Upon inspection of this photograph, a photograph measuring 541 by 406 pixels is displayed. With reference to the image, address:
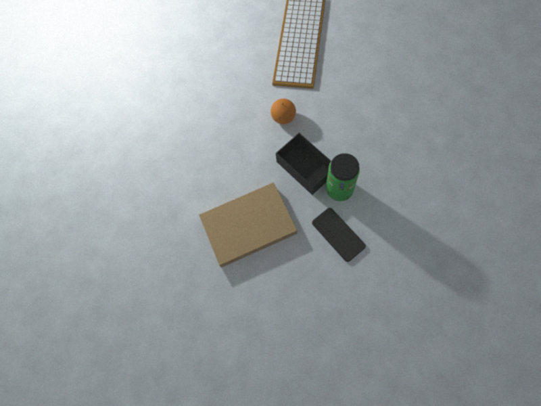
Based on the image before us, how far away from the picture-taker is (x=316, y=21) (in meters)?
1.391

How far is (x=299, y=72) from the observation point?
4.358ft

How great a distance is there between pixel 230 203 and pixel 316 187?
0.789 feet

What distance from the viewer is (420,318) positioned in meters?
1.064

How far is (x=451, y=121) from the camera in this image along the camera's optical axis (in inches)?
49.21

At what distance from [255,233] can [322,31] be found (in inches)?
28.46

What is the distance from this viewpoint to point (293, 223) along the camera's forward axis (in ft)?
3.743

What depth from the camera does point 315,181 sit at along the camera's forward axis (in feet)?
3.968

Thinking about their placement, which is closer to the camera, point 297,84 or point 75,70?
point 297,84

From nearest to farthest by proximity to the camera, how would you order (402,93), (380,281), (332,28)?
(380,281)
(402,93)
(332,28)

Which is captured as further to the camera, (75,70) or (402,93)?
(75,70)

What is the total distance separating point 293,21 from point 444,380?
3.727 ft

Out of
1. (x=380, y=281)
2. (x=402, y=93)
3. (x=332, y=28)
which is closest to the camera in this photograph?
(x=380, y=281)

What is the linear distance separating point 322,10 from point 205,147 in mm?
611

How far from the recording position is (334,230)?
3.772 ft

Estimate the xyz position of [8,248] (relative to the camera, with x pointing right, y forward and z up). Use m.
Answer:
(-0.740, 1.203, -0.129)

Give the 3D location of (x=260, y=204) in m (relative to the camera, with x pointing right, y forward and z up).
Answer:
(-0.027, 1.166, -0.003)

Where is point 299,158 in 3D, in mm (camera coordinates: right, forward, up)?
(83, 1237, 129)

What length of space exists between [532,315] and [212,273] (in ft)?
2.657

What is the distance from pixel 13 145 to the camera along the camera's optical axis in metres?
1.322

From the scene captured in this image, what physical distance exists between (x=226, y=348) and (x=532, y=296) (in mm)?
777

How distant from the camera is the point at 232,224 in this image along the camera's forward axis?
3.776 feet

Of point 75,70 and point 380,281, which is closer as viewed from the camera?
point 380,281
